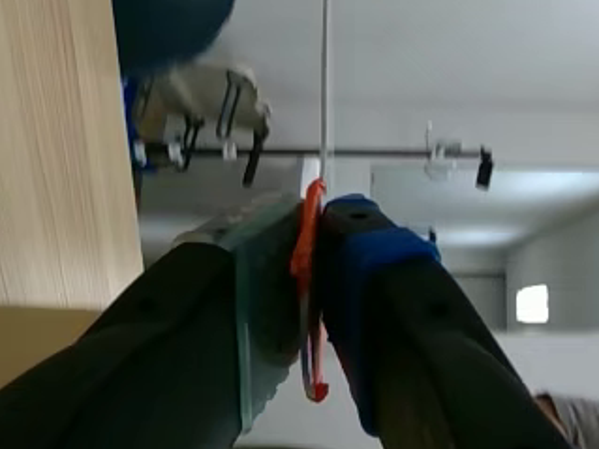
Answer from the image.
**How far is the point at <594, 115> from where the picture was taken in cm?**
246 cm

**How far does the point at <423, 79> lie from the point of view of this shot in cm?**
228 cm

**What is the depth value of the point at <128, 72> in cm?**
53 cm

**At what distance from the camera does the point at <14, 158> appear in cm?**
37 cm

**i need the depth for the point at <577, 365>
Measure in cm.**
238 cm

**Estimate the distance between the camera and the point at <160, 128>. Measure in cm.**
235 cm

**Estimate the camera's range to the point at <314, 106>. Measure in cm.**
255 cm

